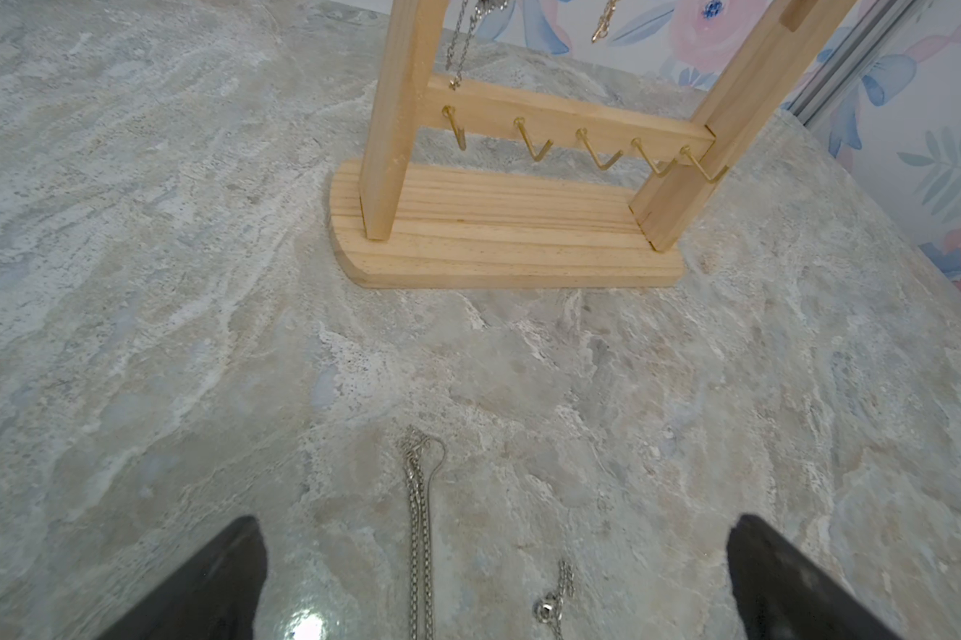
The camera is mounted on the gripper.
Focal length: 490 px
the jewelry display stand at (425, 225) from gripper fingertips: 21 cm
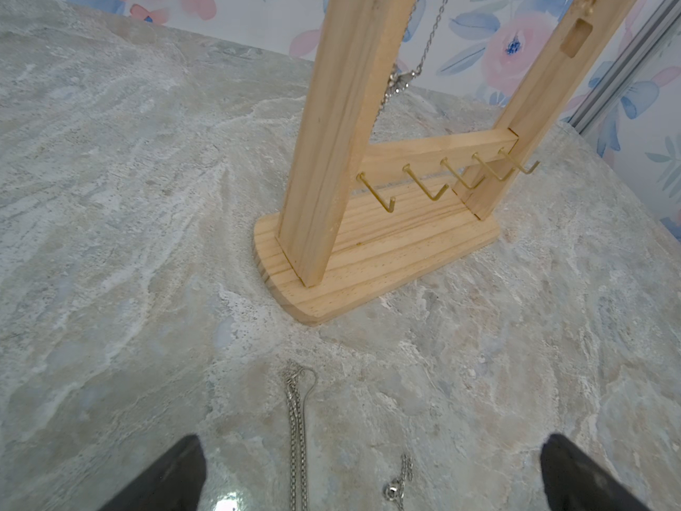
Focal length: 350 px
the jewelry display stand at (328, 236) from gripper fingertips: 13 cm
